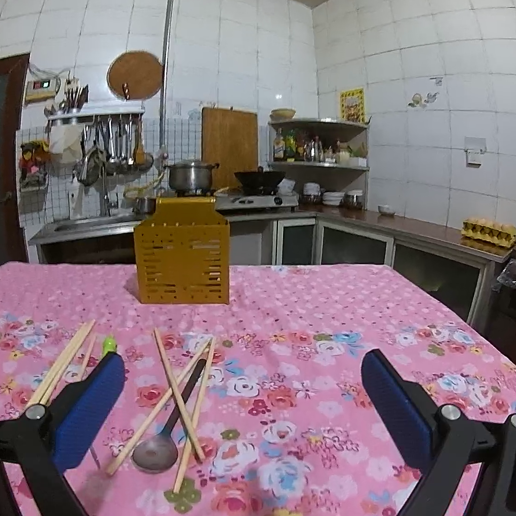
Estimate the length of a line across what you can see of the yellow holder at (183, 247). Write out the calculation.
Real size ≈ 15.0 cm
Opposite edges: (135, 250), (228, 250)
Size in the image = 228 - 135 = 93 px
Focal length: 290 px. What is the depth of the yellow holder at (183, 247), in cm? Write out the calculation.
Distance from the camera = focal length · real size / size in the image = 290 · 15.0 / 93 = 46.8 cm
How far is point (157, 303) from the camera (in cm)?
46.4
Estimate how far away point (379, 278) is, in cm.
58.2
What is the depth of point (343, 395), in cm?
26.2
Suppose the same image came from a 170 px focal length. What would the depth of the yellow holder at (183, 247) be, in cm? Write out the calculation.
Distance from the camera = focal length · real size / size in the image = 170 · 15.0 / 93 = 27.4 cm
